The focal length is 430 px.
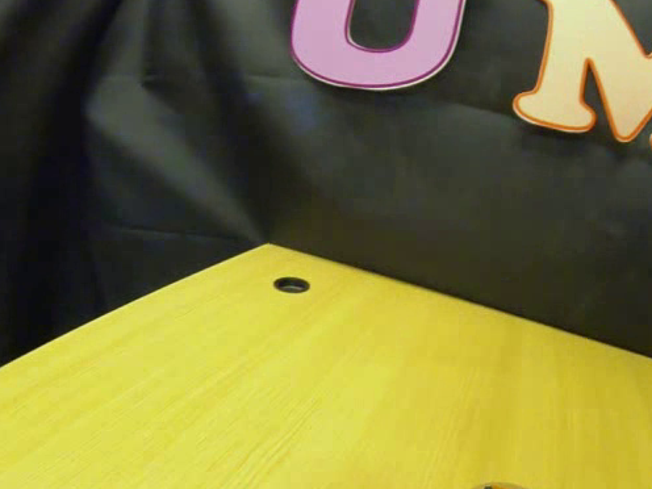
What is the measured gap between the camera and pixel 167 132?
730 millimetres

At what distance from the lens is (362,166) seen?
676 millimetres

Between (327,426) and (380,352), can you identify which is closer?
(327,426)

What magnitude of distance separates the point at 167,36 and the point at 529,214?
74.9 centimetres

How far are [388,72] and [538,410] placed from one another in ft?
1.90

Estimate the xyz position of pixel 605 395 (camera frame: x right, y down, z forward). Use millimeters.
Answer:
(348, 199, 408)

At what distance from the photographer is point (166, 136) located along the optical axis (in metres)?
0.73

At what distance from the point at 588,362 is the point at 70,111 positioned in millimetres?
1035

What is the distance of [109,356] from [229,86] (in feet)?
1.84

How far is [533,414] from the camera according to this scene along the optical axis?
1.181ft

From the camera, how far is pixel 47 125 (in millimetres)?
655

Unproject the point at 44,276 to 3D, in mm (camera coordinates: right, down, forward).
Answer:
(-582, 40, 726)

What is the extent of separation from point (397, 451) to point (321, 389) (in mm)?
105

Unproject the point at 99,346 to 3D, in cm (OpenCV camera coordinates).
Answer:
(-24.6, 11.0, 39.3)

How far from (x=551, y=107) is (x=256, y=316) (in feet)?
1.77

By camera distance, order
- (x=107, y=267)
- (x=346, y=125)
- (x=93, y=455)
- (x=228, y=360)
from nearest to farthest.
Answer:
(x=93, y=455) → (x=228, y=360) → (x=346, y=125) → (x=107, y=267)

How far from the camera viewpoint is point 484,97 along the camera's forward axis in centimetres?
57.6

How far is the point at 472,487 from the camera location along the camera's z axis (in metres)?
0.26

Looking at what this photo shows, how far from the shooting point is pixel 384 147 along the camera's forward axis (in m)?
0.65

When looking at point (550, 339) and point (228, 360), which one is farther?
point (550, 339)

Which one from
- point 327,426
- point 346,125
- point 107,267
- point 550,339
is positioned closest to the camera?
point 327,426

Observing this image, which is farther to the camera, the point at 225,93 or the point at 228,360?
the point at 225,93

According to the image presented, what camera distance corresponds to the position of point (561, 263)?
1.899ft
